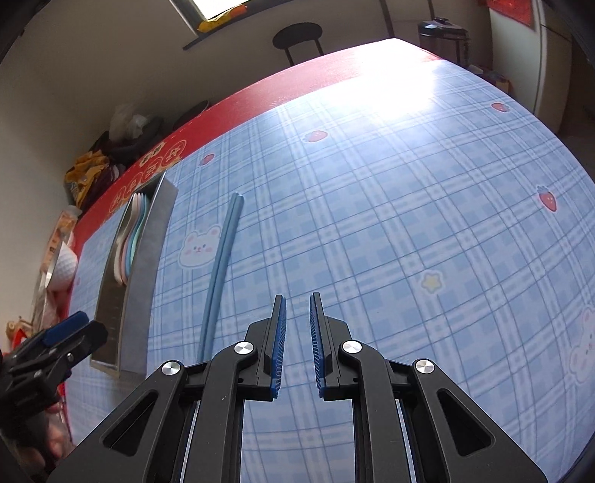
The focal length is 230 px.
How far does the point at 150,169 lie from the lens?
0.44 m

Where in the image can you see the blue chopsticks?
(220,261)

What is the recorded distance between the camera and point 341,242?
184 millimetres

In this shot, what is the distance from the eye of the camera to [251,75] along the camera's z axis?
97.0cm

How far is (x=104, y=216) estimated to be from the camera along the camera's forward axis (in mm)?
465

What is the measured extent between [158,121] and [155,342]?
3.810ft

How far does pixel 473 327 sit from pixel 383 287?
2.91 inches

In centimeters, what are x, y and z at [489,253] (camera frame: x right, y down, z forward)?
(14.4, 0.8, 13.2)

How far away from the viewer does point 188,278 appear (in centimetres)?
22.8

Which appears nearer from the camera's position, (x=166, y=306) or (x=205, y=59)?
(x=166, y=306)

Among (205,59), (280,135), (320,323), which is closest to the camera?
(320,323)

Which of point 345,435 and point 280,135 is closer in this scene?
point 345,435

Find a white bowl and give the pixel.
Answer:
(65, 265)

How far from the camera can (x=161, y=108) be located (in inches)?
38.15

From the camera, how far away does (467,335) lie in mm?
115

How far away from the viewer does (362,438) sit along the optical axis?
0.04 m

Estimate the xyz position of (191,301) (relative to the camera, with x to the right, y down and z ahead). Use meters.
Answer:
(-0.105, 0.059, 0.212)

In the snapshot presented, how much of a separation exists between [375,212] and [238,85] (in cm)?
119.2

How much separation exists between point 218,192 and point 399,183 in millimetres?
210
